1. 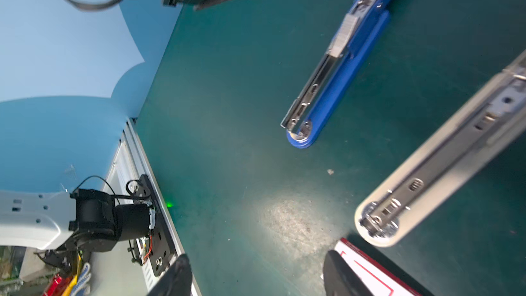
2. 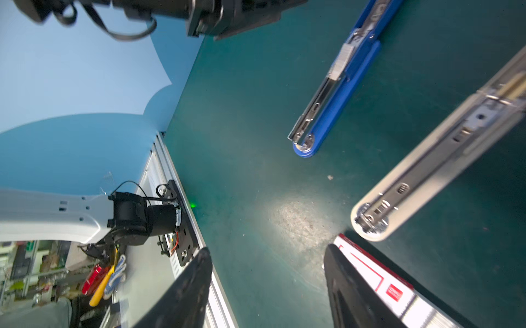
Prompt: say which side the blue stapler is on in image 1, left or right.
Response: Right

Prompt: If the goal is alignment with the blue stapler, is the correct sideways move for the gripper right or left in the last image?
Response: Right

